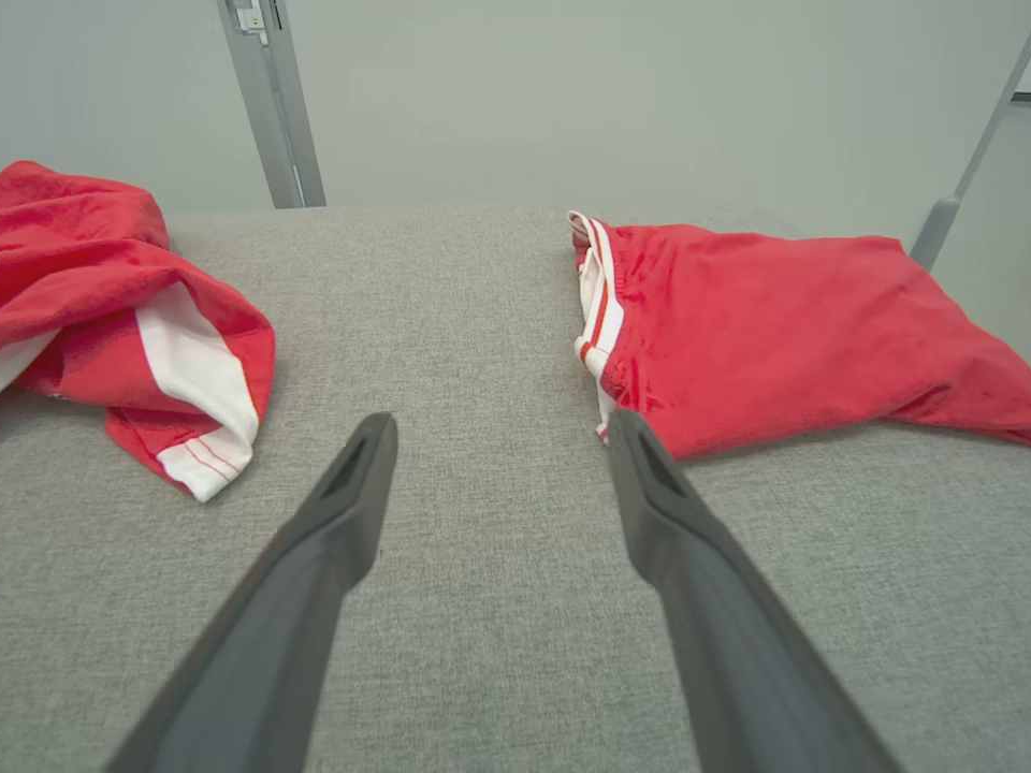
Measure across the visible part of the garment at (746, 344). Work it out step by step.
Actual size ≈ 20.5 cm
Opposite edges: (583, 331), (1029, 367)
Size in the image = √((1029 − 583)² + (367 − 331)²) = 447 px
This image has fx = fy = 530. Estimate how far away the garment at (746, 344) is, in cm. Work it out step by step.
Distance from the camera = focal length × actual size ÷ size in the image = 530 × 20.5 ÷ 447 = 24.3 cm
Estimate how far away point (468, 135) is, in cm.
63.2
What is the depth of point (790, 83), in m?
0.62
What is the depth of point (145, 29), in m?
0.52
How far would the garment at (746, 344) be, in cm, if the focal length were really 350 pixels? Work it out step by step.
Distance from the camera = focal length × actual size ÷ size in the image = 350 × 20.5 ÷ 447 = 16.1 cm
